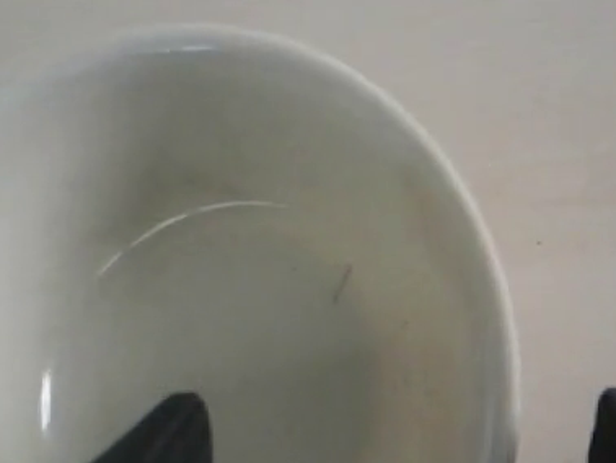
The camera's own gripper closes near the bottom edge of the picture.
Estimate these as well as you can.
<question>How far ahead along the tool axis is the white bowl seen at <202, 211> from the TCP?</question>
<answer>About 7 centimeters.</answer>
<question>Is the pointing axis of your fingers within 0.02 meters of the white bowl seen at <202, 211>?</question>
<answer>No.</answer>
